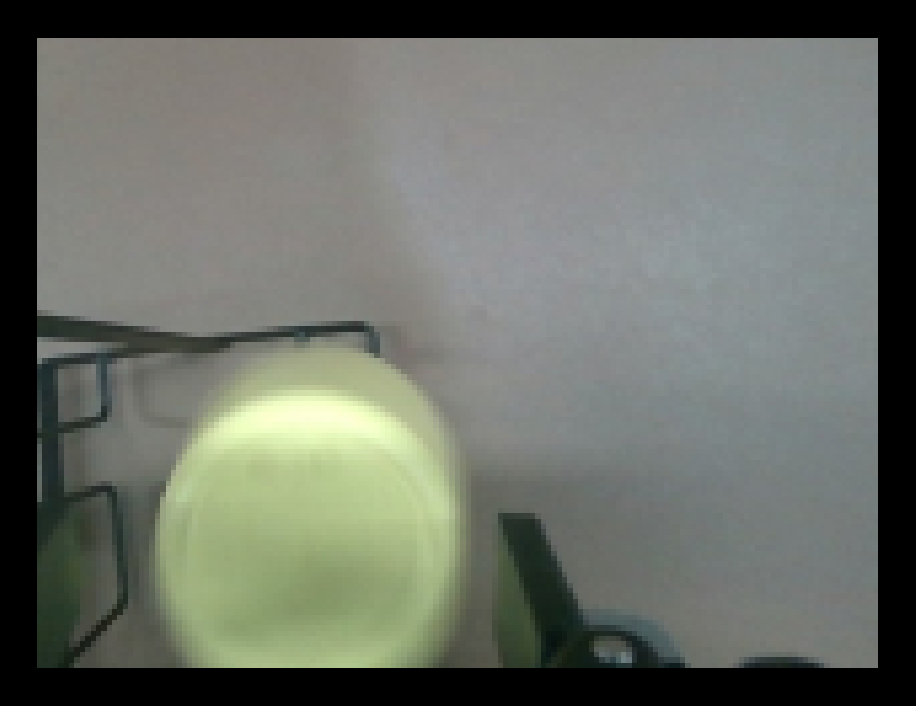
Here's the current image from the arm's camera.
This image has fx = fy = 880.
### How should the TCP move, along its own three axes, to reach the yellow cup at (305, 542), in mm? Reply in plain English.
To touch the yellow cup at (305, 542), the robot must shift its gripper 3 millimeters to the right, 2 millimeters up and 3 millimeters back.

